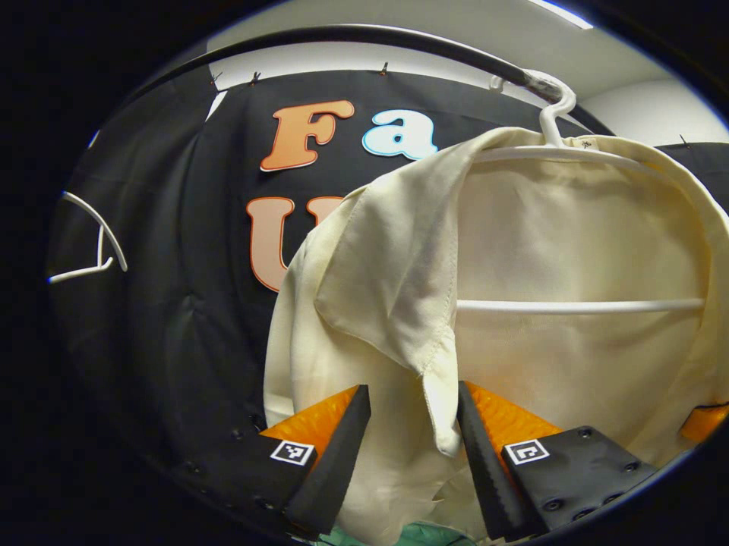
1. Which of the two, the surface at [305, 369] or the surface at [547, 249], is further from the camera?
the surface at [305, 369]
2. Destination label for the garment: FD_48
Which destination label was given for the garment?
The destination label given for the garment is FD_48.
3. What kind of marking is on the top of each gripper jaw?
A square black-and-white marker
4. Say the depth of the surface at [383, 454]. (Unit: m)
0.116 meters
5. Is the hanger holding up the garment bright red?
No, the hanger is white.
6. Give the depth of the cream shirt near [572, 250] relative to the camera. (Unit: m)
0.088 meters
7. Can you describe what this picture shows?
A gripper with orange and black jaws is at the front edge of a cream garment on a white hanger, with a black curtain and large colourful letters behind it.
